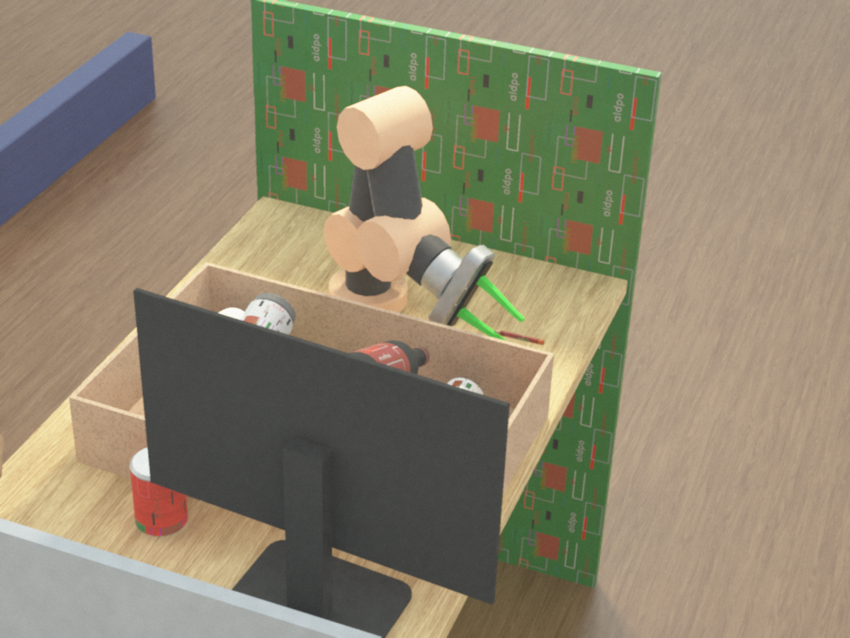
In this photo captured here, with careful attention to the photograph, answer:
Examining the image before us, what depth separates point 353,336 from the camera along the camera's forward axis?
2506mm

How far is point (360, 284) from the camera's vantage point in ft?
8.634

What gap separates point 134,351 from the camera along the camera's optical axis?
238.6 cm

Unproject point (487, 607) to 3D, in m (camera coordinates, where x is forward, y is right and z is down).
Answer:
(3.137, 0.126, 0.577)

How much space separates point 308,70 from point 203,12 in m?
2.828

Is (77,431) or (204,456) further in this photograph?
(77,431)

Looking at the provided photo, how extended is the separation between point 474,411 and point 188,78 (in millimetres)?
3481

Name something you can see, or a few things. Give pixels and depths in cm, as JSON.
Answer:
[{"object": "can", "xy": [155, 501], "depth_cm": 214.8}, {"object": "monitor", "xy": [324, 461], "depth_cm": 190.9}]

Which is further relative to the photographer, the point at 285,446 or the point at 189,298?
the point at 189,298

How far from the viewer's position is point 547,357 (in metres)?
2.367

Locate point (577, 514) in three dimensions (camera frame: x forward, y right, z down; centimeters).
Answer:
(310.3, 30.2, 38.7)

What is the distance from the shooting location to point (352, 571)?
2131 mm

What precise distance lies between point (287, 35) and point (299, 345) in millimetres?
1057

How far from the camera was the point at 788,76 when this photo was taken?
17.061 ft

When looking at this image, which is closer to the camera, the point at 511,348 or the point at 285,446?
the point at 285,446

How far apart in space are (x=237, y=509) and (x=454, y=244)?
934 mm

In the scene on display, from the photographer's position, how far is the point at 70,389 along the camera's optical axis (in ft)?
12.082

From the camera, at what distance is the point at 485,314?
2670 millimetres
